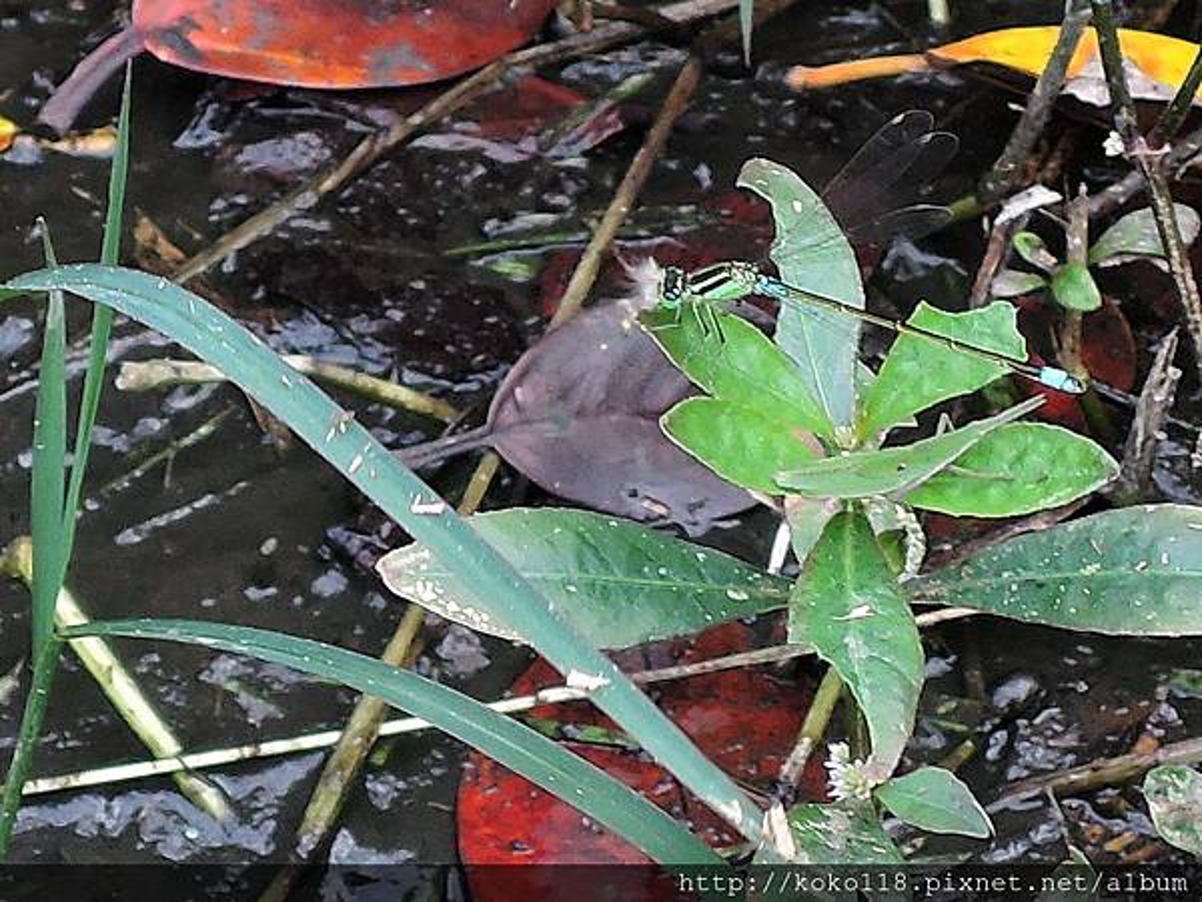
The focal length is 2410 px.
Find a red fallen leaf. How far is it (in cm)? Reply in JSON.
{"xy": [694, 704], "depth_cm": 18.7}
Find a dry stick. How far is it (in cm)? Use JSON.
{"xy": [409, 728], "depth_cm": 18.5}
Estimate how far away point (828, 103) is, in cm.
22.9
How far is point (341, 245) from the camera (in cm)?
21.7
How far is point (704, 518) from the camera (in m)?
0.196
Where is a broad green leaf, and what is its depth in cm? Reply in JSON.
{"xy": [441, 716], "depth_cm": 15.1}
